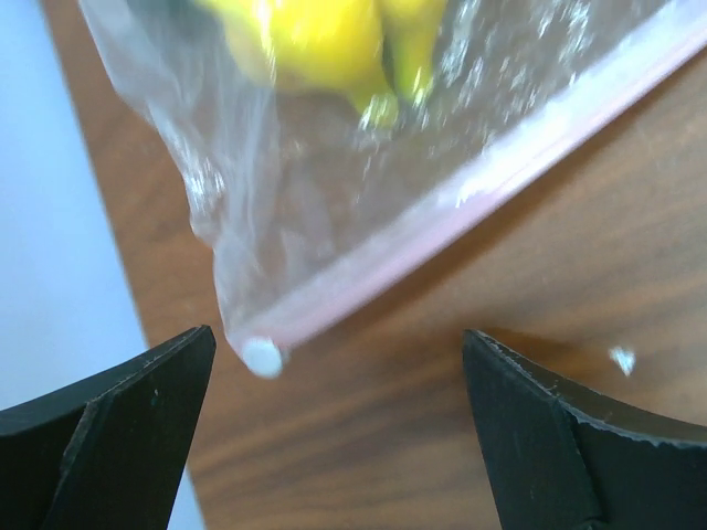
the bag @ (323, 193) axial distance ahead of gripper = 2.8 inches
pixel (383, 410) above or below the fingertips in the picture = below
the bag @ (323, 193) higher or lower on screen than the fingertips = higher
